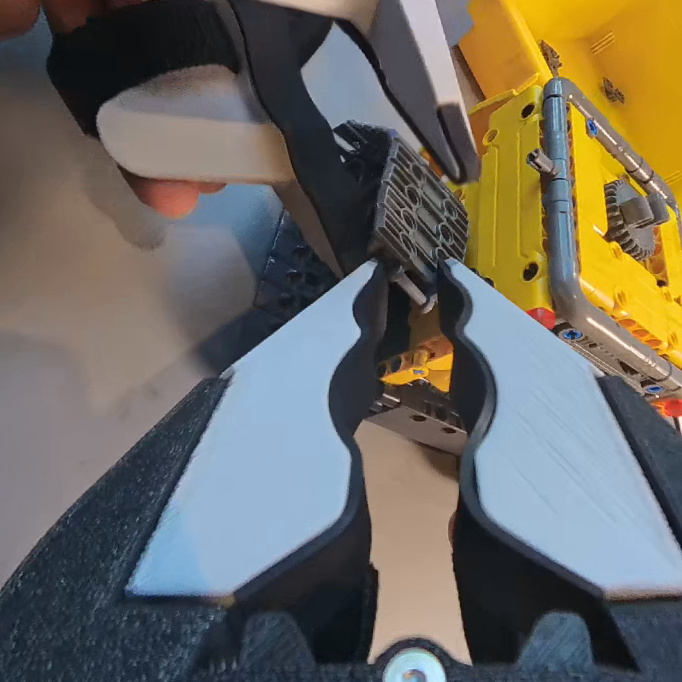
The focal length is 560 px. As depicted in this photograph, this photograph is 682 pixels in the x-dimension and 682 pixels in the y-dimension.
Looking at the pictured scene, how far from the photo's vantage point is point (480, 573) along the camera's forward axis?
0.074 meters

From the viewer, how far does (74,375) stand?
178 millimetres

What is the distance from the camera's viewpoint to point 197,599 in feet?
0.219

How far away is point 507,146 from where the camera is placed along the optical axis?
0.582 feet

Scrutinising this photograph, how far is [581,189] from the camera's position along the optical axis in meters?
0.157

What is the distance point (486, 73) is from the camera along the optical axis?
355 mm

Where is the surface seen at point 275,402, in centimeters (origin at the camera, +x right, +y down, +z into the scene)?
(-0.9, 1.0, 9.2)

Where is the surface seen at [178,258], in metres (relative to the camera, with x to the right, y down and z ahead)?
(-0.054, -0.030, 0.208)

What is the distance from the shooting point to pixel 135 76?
0.481 feet

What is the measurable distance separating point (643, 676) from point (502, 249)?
12.6 centimetres

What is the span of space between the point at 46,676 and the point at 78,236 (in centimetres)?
15.4

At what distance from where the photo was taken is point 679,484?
71 mm

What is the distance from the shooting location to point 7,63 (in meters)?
0.193

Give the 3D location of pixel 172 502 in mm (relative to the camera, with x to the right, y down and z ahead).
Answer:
(-21, 21, 78)

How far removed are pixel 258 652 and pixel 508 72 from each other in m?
0.366
